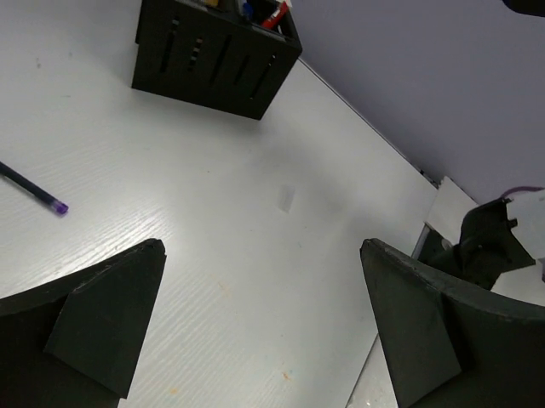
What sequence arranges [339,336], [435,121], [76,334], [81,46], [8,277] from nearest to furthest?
[76,334] < [8,277] < [339,336] < [81,46] < [435,121]

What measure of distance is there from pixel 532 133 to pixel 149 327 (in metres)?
0.686

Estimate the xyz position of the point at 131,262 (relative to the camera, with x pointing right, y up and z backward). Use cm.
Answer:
(-5.1, -1.9, -11.8)

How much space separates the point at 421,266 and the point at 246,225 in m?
0.299

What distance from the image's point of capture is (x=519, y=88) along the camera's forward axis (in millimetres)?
566

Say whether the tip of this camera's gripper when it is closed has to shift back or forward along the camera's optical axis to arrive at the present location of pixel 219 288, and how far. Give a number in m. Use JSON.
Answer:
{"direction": "forward", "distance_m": 0.186}

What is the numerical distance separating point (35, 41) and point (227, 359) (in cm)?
42.6

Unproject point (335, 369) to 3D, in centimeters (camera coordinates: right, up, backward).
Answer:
(6.4, -16.8, -34.7)

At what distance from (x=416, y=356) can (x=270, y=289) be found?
0.904ft

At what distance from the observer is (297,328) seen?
0.352 m

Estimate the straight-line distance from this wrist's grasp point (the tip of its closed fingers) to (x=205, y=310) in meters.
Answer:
0.195

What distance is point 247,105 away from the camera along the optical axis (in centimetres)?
48.1

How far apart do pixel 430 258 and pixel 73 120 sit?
1.661 ft

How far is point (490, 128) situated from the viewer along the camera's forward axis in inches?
24.33

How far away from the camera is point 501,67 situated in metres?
0.564

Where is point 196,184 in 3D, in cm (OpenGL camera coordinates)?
(-9.3, 2.9, -39.2)

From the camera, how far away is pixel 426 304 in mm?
88

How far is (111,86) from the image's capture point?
410mm

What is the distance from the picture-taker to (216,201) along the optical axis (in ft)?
1.287

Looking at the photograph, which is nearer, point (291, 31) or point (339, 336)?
point (339, 336)

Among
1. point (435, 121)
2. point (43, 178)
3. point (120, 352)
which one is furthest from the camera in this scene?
point (435, 121)

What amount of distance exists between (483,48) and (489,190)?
0.274 m

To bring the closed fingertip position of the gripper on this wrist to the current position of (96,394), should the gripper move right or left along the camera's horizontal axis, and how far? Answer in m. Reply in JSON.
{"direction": "left", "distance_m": 0.046}

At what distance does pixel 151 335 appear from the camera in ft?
0.930

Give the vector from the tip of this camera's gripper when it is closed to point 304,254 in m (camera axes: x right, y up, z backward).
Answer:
(0.042, -0.040, -0.261)

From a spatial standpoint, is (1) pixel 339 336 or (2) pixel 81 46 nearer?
(1) pixel 339 336
